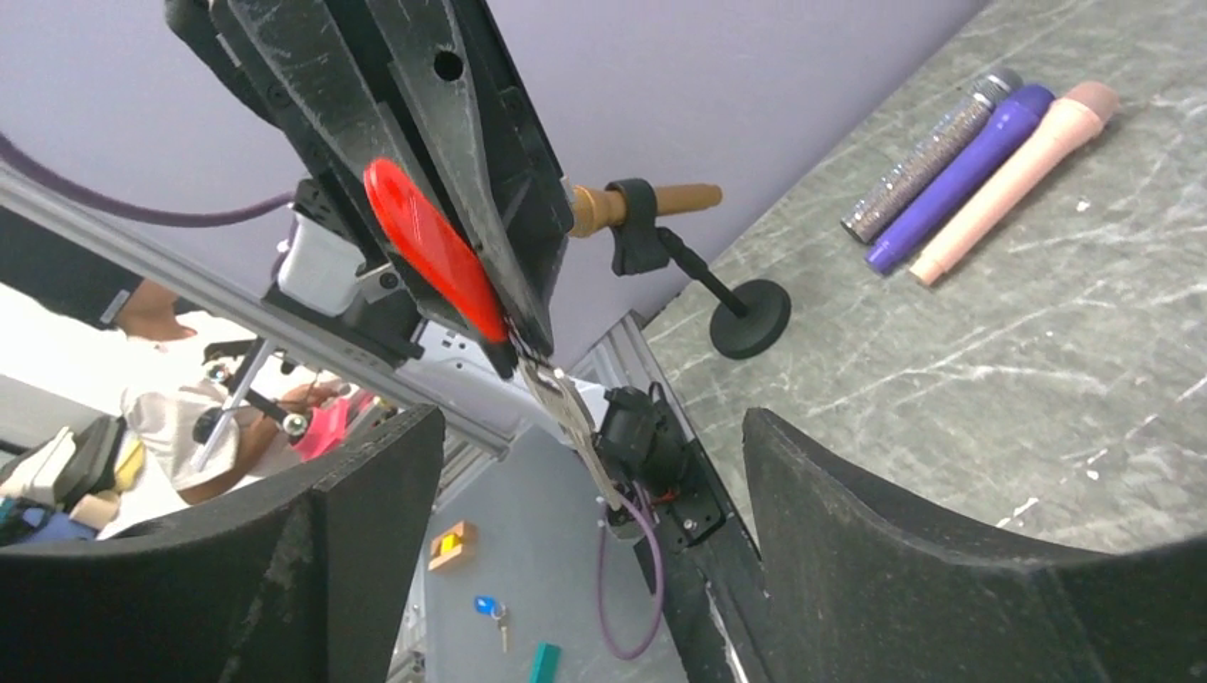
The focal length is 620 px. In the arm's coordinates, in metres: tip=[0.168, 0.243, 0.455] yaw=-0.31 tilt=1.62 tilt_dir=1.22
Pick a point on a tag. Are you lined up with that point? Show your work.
Tag: pixel (429, 242)
Going straight down, the gripper lands at: (590, 416)
Offset right in the picture ≈ 0.009 m (measured in the arm's xy plane; from this camera angle, the point appears left of the landing spot)
Offset up in the picture ≈ 0.005 m
Picture right, in the arm's axes = (cos(yaw), sin(yaw)) = (cos(-0.31), sin(-0.31)) = (0.952, -0.305)
Picture up, in the arm's axes = (-sin(yaw), cos(yaw)) = (0.305, 0.952)
Move = offset right * picture right + offset up * picture up = 0.009 * (0.952, -0.305) + 0.005 * (0.305, 0.952) = (0.010, 0.002) m
Target = tip + move = (0.168, 0.243) + (0.010, 0.002) = (0.178, 0.245) m
Length of the move = sqrt(0.010^2 + 0.002^2) = 0.010 m
Lined up (within 0.02 m)? 0.010 < 0.02, so yes
